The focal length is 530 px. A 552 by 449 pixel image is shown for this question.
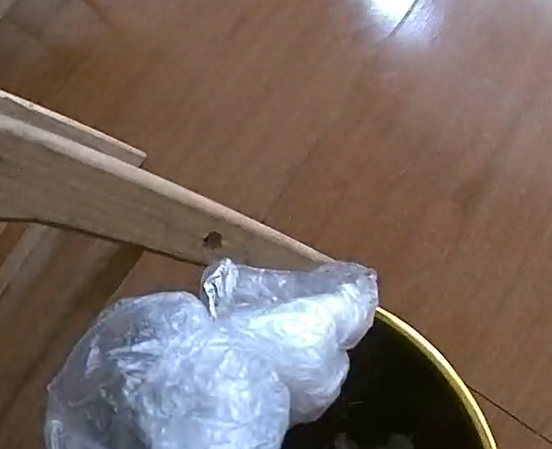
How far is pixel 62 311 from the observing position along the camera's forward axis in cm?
36.4

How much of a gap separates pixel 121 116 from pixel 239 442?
32.49 inches

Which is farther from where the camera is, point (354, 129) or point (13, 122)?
point (354, 129)

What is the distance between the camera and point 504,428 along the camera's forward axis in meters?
0.43

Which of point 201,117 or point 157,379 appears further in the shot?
point 201,117

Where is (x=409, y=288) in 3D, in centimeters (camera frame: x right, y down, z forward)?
(13.8, 6.0, 52.7)

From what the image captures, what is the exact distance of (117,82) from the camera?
2.971ft

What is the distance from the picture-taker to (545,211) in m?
0.51

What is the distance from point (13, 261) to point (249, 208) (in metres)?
0.31

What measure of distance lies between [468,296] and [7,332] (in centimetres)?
43.0

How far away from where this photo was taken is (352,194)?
1.988 feet

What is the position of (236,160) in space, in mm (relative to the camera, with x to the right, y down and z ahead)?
(-50, -86, 698)

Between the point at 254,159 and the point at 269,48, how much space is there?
0.695 ft

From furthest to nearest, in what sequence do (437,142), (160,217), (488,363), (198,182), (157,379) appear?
(198,182) > (437,142) > (488,363) > (160,217) > (157,379)

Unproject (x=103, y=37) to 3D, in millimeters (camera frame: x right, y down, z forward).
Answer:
(-337, -407, 1014)

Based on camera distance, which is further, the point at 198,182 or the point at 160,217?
the point at 198,182

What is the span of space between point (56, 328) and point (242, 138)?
0.42m

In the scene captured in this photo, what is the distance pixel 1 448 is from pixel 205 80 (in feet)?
2.03

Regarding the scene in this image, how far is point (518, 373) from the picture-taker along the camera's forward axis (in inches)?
17.59

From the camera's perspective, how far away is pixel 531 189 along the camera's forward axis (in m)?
0.53

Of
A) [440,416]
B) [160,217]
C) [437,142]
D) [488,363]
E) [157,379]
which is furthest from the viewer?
[437,142]

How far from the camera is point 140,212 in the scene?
0.32m

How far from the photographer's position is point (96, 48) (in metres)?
1.00
